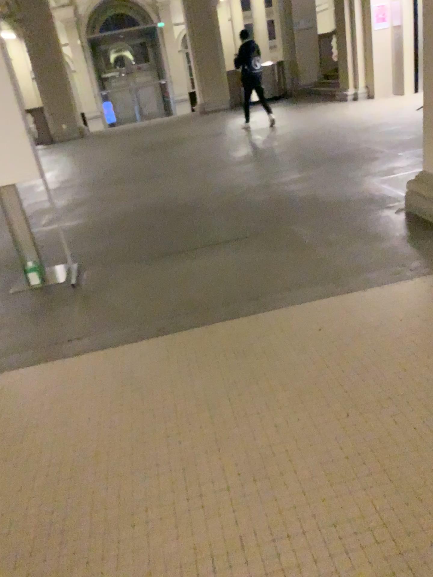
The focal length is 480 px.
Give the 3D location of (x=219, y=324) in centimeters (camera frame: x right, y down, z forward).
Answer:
(2, 22, 253)

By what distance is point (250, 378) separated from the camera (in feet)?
6.70

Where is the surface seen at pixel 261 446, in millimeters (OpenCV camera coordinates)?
(159, 567, 1672)

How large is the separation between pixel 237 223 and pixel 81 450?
8.45 ft

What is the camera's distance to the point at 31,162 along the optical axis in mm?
3277

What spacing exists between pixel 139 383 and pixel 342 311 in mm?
1052

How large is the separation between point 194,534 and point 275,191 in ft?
12.2

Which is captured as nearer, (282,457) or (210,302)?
(282,457)

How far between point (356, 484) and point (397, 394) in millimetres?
451

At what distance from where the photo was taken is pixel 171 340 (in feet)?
8.07

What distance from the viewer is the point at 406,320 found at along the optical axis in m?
2.22

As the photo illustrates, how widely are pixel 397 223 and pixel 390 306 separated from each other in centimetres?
130

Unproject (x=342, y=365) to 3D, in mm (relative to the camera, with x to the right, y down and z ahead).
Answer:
(529, 345, 2012)

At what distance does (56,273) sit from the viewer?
11.7 feet

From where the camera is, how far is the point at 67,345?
2604 millimetres

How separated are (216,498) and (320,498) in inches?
12.5

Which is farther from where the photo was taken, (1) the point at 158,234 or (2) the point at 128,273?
(1) the point at 158,234

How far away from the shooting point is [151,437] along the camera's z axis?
5.93ft

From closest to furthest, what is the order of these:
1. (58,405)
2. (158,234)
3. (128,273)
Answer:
(58,405)
(128,273)
(158,234)

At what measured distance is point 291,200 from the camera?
172 inches

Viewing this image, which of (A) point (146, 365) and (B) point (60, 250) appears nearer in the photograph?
(A) point (146, 365)

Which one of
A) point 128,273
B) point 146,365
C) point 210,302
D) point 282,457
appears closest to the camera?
point 282,457

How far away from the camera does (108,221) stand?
15.5ft
